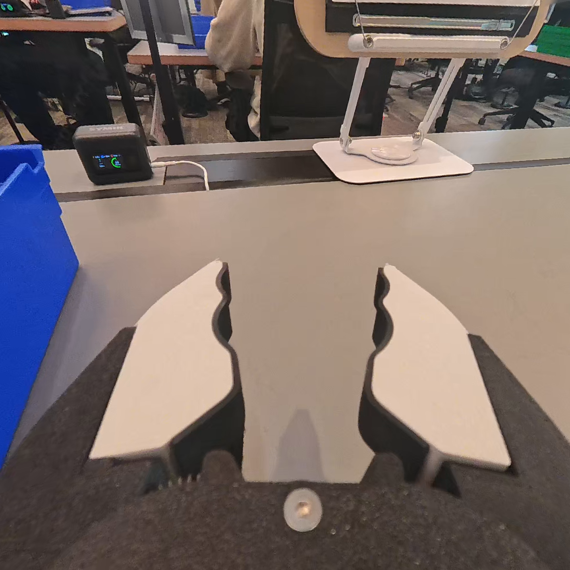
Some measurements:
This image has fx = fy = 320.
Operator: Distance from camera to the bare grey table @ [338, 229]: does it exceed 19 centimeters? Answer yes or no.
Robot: Yes.
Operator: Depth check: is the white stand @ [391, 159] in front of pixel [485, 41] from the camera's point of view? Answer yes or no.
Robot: No.
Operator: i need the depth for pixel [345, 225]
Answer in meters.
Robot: It's about 0.363 meters away.
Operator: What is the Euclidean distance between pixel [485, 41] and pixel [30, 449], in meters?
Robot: Estimated: 0.547 meters.
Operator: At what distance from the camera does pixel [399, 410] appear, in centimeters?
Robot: Estimated at 6.7 centimeters.
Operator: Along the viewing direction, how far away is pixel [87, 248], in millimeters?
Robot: About 332 millimeters.
